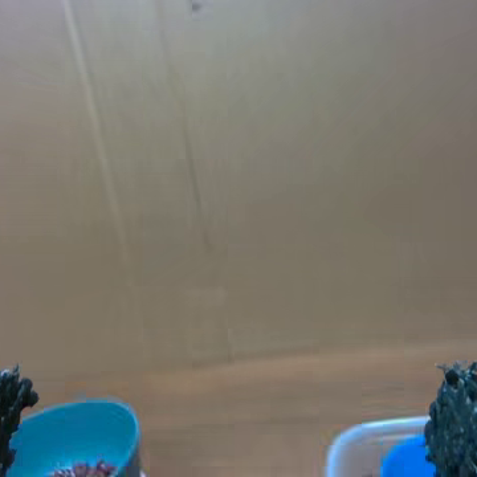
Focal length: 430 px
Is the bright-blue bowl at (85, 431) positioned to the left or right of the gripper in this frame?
left

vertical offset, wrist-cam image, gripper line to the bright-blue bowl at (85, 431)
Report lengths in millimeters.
down 277 millimetres

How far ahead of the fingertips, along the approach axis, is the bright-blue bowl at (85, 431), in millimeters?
approximately 230 millimetres

